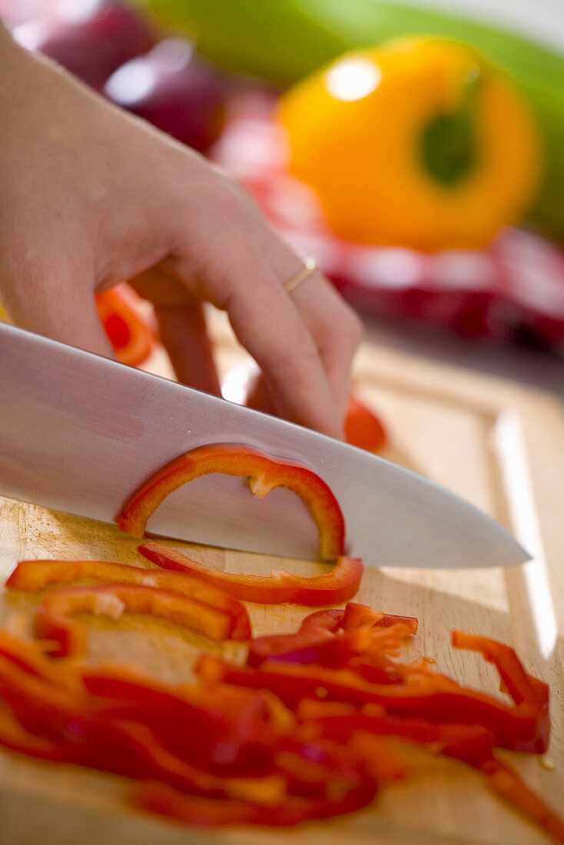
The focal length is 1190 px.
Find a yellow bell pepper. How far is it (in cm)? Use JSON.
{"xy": [413, 144], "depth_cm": 41.9}
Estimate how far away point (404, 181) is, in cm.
42.1
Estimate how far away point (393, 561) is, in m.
0.251
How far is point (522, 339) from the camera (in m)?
0.423
